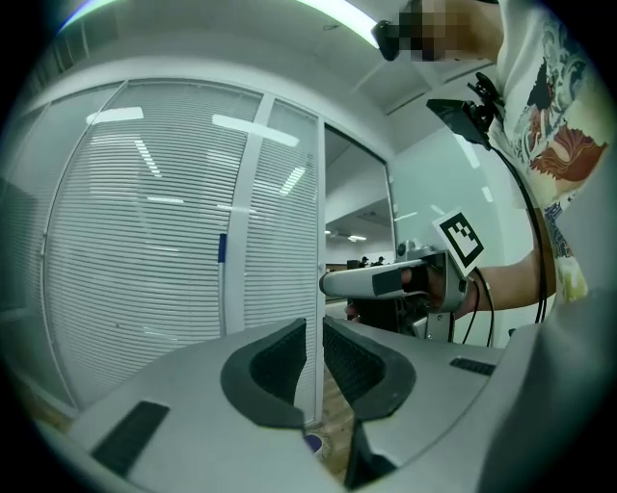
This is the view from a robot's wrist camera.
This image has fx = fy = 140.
the mop handle at (x=223, y=298) distance from viewpoint:
58 cm
pixel (x=278, y=146) distance from viewpoint:
83 cm
pixel (x=412, y=305) distance from viewpoint:
14 cm
pixel (x=201, y=197) distance from viewpoint:
58 cm
pixel (x=237, y=262) distance from viewpoint:
64 cm
pixel (x=321, y=246) distance from viewpoint:
90 cm
